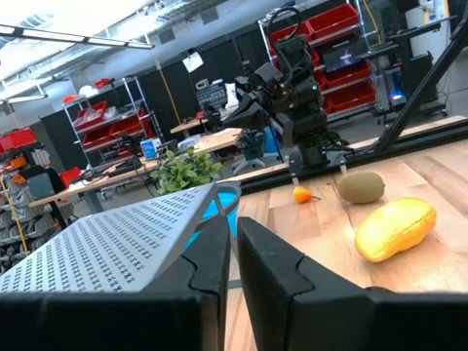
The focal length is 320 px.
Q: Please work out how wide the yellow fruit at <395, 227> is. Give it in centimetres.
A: 5.6 cm
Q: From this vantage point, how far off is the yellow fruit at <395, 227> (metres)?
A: 0.379 m
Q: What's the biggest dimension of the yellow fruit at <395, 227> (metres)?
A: 0.109 m
